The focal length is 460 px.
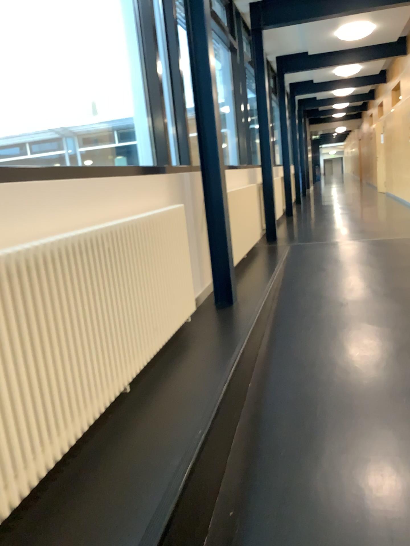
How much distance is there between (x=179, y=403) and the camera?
2.09 metres

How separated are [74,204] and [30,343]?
72cm

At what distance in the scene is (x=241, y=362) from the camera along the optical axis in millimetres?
2664

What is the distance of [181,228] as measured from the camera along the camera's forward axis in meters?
2.99

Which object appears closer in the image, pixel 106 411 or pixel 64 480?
pixel 64 480

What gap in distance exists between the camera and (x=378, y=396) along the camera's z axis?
254 centimetres

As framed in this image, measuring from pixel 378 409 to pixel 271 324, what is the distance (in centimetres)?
128

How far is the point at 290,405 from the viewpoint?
8.42 ft

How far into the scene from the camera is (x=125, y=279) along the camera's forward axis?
7.15ft

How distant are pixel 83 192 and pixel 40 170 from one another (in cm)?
30

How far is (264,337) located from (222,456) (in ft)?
4.78

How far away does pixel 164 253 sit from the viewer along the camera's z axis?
2693 mm

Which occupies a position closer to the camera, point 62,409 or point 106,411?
point 62,409

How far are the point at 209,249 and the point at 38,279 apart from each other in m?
2.16

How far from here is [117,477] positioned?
160cm

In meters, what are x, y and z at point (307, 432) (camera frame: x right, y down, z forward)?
(0.52, 0.84, 2.31)

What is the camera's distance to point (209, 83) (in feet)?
10.9

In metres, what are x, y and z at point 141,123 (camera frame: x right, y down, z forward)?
(-0.44, -1.00, 3.19)

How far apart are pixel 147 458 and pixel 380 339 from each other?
210 cm

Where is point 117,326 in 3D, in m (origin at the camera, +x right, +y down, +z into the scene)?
(-0.39, 0.27, 2.07)

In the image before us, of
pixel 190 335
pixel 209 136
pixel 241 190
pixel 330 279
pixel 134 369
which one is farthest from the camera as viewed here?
pixel 241 190

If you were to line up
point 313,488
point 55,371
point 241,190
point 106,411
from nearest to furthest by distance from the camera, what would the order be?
point 55,371, point 313,488, point 106,411, point 241,190

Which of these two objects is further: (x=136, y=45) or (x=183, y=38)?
(x=183, y=38)
